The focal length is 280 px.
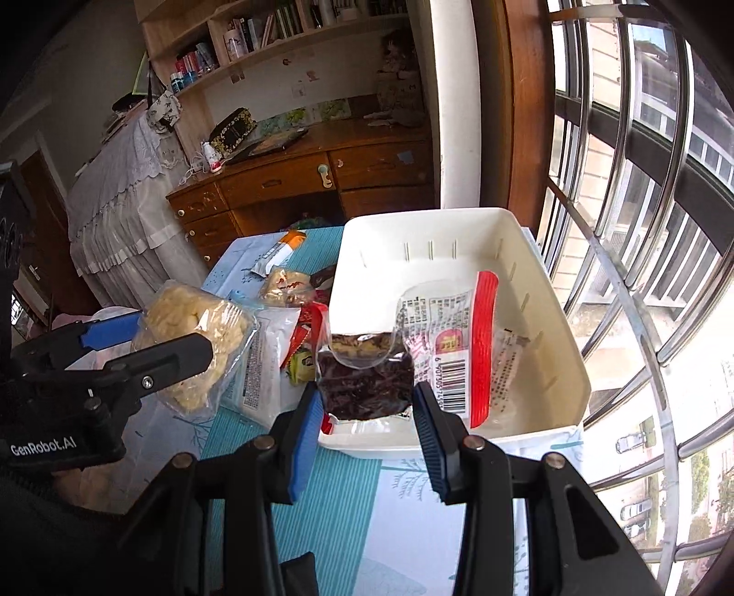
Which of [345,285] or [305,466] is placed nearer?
[305,466]

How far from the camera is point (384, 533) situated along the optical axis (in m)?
0.21

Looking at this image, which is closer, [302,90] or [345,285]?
[345,285]

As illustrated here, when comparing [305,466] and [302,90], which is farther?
[302,90]

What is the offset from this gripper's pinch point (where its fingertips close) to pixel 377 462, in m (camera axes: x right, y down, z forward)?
(0.009, 0.117, 0.136)

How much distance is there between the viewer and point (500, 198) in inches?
23.89

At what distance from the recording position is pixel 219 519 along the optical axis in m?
0.23

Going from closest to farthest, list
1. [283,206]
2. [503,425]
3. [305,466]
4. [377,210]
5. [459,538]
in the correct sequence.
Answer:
[305,466]
[459,538]
[503,425]
[377,210]
[283,206]

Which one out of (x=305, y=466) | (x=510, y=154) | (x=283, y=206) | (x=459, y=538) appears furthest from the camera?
(x=283, y=206)

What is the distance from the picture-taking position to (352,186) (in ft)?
2.98

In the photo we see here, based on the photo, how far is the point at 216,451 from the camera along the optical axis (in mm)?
294

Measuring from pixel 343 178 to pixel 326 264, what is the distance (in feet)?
1.82

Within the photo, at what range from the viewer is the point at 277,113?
1.13m

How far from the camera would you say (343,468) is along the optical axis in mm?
267

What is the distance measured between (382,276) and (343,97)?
46.30 inches

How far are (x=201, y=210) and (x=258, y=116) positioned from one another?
62.3 centimetres

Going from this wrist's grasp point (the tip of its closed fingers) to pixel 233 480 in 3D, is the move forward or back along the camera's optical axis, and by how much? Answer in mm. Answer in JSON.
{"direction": "back", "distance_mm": 70}

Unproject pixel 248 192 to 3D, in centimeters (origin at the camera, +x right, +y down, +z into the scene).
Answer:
(-47.4, -48.9, 96.4)

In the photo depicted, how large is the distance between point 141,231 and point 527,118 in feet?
5.33

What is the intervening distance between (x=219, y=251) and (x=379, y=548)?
1.40 metres

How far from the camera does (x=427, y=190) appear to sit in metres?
0.87

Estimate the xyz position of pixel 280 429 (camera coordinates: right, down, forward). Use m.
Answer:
(-0.030, 0.038, 0.086)

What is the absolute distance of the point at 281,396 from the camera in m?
0.32

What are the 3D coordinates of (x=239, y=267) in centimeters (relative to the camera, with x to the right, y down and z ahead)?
(-26.9, -10.1, 53.8)

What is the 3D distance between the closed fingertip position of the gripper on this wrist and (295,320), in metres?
0.20

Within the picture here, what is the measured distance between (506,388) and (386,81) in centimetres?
125.0

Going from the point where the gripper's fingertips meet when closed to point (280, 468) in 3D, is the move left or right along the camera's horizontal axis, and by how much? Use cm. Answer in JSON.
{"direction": "left", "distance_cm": 2.7}
